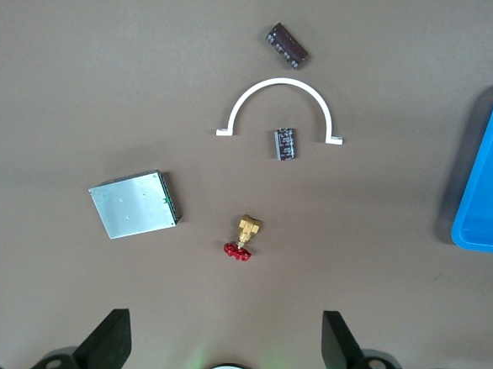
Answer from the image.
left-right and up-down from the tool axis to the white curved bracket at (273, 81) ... Right 4.9 cm, up 21.8 cm
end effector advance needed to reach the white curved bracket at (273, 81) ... 34.2 cm
